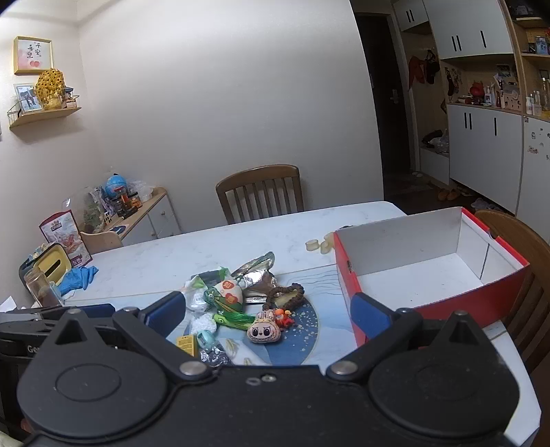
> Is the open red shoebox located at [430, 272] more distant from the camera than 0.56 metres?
No.
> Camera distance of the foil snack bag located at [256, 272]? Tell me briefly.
0.483 metres.
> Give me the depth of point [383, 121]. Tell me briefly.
Maybe 2.660 metres.
